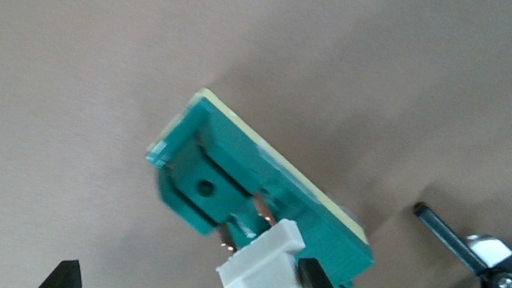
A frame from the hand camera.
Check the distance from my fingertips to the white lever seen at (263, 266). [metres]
The fingertips are 0.034m from the white lever seen at (263, 266).
